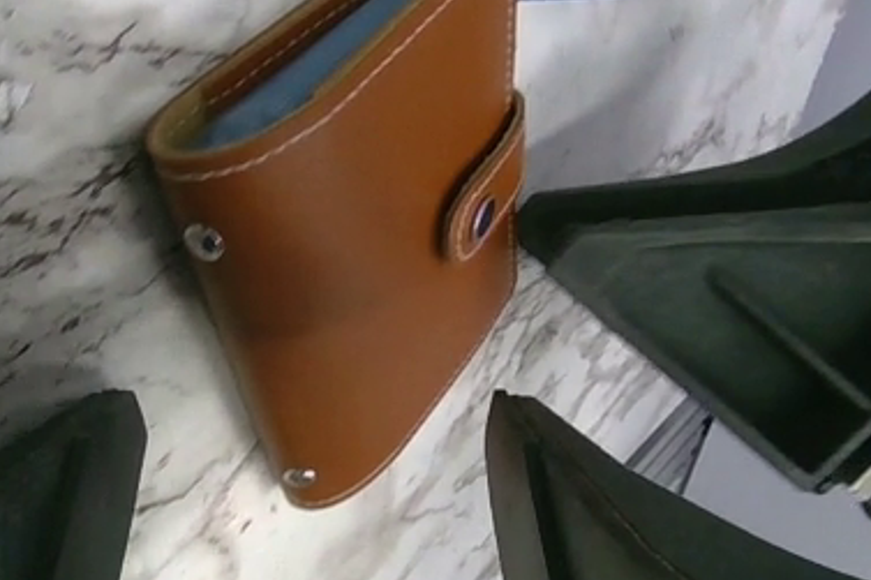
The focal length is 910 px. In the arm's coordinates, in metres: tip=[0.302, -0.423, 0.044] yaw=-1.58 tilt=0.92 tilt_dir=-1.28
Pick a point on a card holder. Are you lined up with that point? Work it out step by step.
Card holder: pixel (338, 169)
Going straight down, the gripper lands at: (223, 363)
Error right in the picture ≈ 0.014 m
Error up in the picture ≈ 0.037 m
Picture right, in the arm's axes = (cos(yaw), sin(yaw)) = (cos(-1.58), sin(-1.58)) = (-0.009, -1.000)
Picture up, in the arm's axes = (-sin(yaw), cos(yaw)) = (1.000, -0.009)
Move = error right × picture right + error up × picture up = 0.014 × (-0.009, -1.000) + 0.037 × (1.000, -0.009) = (0.037, -0.014) m
Target = tip + move = (0.302, -0.423) + (0.037, -0.014) = (0.339, -0.437) m
Length of the move = √(0.037² + (-0.014)²) = 0.040 m
Lined up (within 0.02 m)? 0.040 ≥ 0.02, so no
